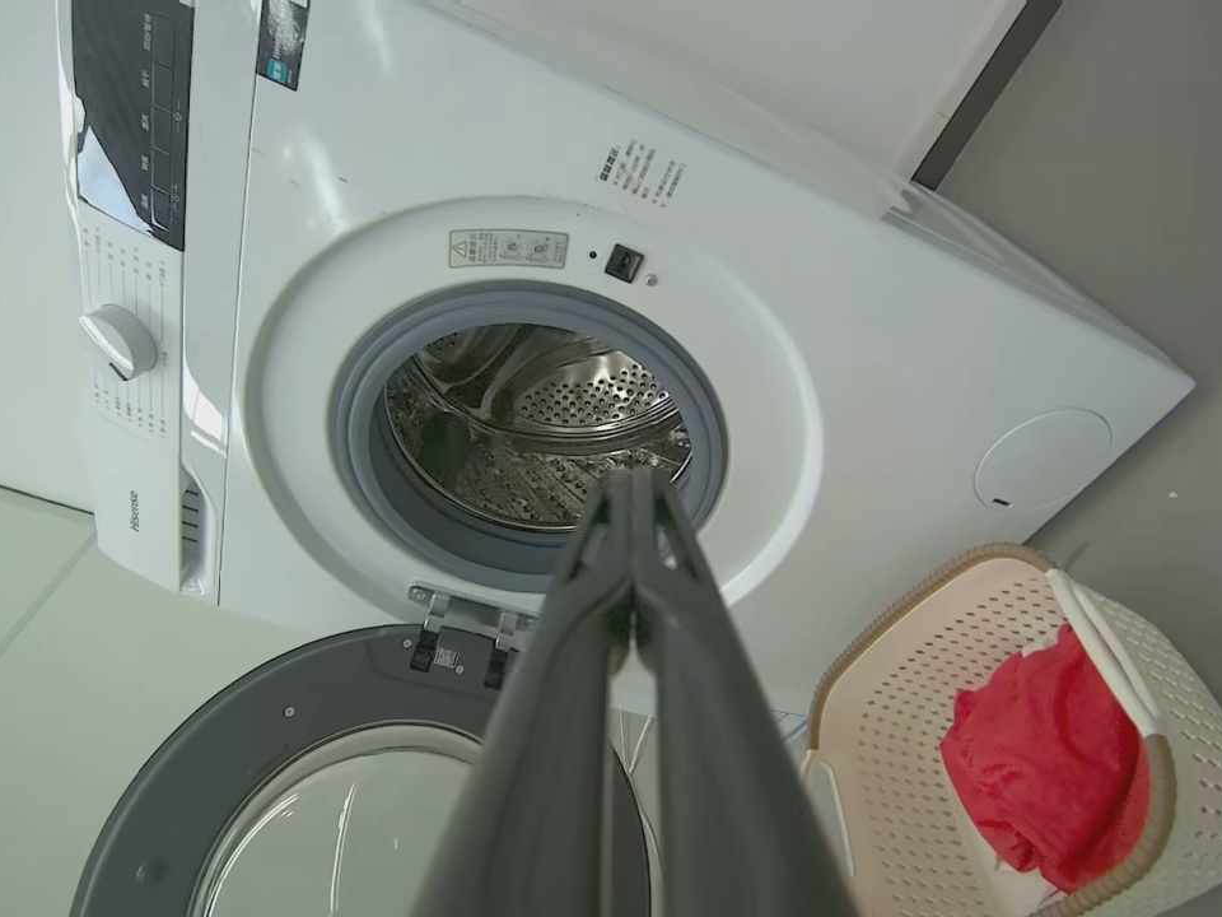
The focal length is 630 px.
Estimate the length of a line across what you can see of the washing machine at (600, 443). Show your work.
Real span ≈ 90.3 cm
Edges: (87, 455), (1146, 431)
Span in pixels = √((1146 - 87)² + (455 - 431)²) = 1059 px
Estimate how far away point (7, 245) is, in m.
0.96
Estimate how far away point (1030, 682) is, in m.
0.48
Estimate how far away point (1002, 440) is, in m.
0.51
